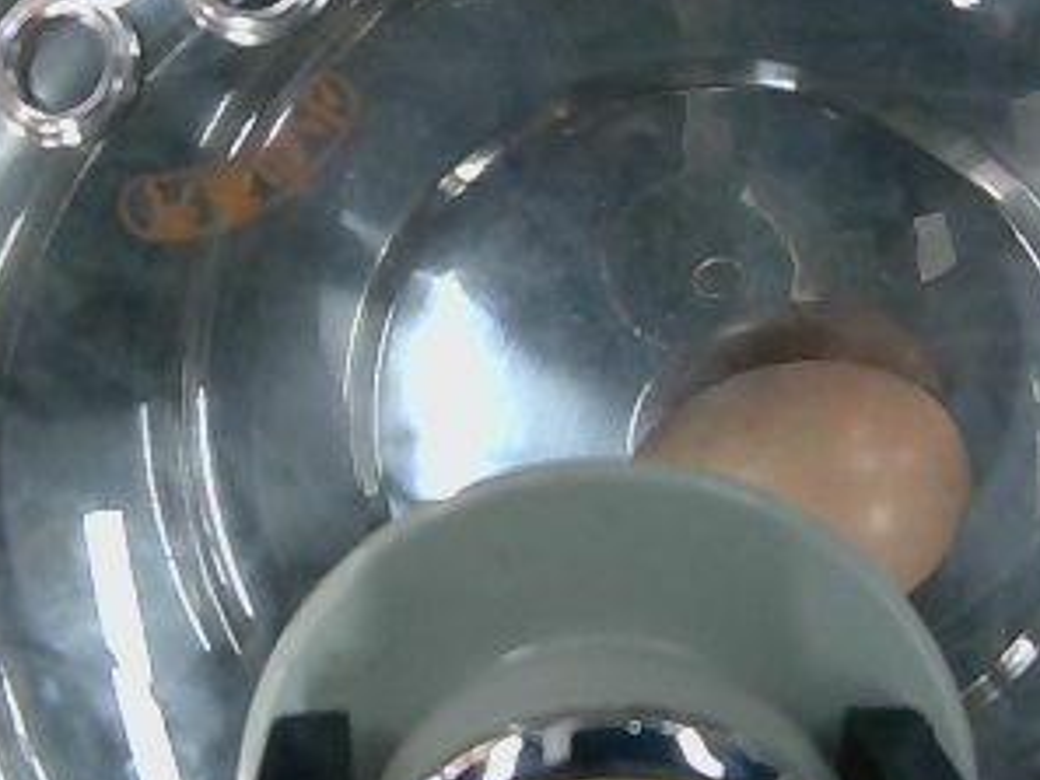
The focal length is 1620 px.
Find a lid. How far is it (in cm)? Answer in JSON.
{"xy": [453, 22], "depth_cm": 22.6}
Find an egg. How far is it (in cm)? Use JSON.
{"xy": [852, 442], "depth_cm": 25.5}
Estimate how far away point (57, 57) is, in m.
0.21
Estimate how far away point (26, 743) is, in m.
0.22
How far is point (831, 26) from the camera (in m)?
0.22
